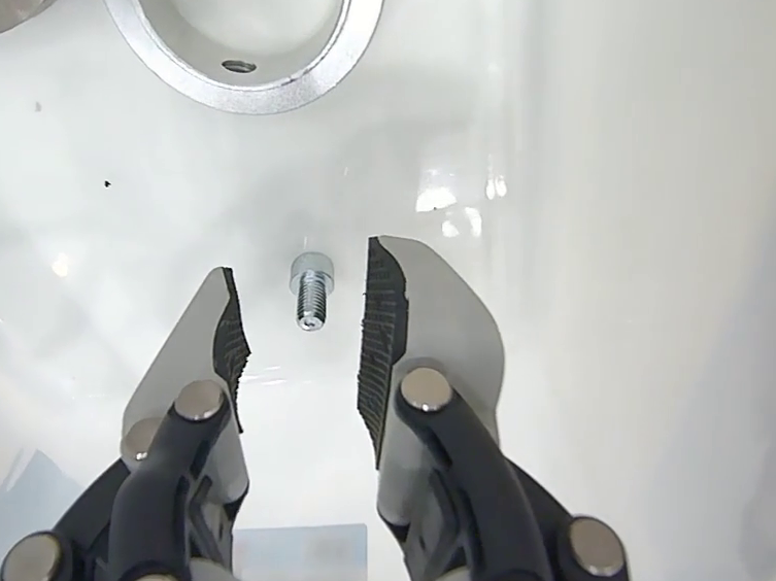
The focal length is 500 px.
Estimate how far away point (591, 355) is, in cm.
16.6
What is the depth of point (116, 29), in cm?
9.9
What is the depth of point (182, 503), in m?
0.07
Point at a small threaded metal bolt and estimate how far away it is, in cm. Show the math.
Position in the image: (310, 274)
Edge pixels: (311, 252), (311, 331)
Size in pixels = 331 − 252 = 79 px
Physical size ≈ 2.2 cm
Distance from the camera = focal length × physical size ÷ size in pixels = 500 × 2.2 ÷ 79 = 13.9 cm
